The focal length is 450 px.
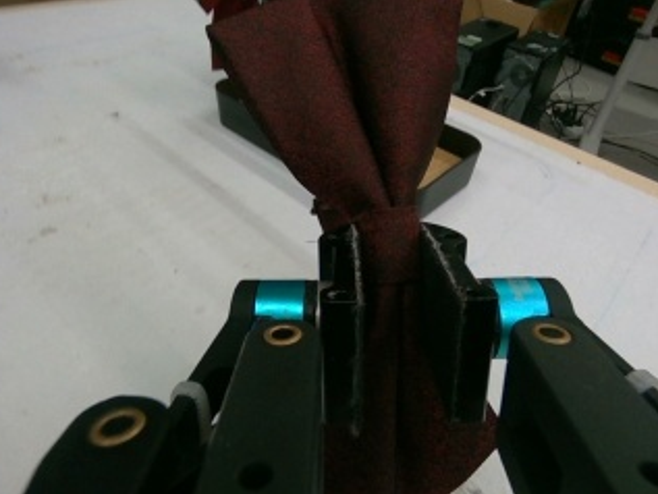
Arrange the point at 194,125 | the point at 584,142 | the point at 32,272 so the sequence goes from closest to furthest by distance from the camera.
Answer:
the point at 32,272, the point at 194,125, the point at 584,142

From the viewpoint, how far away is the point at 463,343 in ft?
0.25

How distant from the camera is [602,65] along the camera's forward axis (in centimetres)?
236.3

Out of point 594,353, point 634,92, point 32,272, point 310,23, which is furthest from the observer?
point 634,92

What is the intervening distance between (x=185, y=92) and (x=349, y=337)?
391 mm

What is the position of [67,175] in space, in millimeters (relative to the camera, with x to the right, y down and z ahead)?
(-176, -48, 307)

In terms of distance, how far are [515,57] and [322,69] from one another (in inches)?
66.86

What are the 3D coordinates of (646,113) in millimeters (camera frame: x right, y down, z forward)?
(1471, -620, 2027)

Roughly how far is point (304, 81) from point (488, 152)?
31.1 centimetres

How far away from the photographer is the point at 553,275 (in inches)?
10.49

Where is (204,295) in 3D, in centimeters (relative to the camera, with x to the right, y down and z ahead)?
(-6.5, 2.5, 23.8)

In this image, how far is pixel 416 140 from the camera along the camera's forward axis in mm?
104

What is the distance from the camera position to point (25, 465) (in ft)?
0.56

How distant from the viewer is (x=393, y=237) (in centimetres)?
9.7

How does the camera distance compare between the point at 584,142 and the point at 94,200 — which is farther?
the point at 584,142

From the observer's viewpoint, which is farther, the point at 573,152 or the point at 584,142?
the point at 584,142

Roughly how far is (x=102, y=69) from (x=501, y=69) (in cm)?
149.5

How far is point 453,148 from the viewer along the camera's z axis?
0.34 metres

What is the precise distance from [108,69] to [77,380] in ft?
1.14

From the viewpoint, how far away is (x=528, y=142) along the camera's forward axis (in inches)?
15.32

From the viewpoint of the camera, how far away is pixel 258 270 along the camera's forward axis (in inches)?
9.97

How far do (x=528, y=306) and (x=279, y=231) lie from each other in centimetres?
21.2

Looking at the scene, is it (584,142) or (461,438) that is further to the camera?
(584,142)
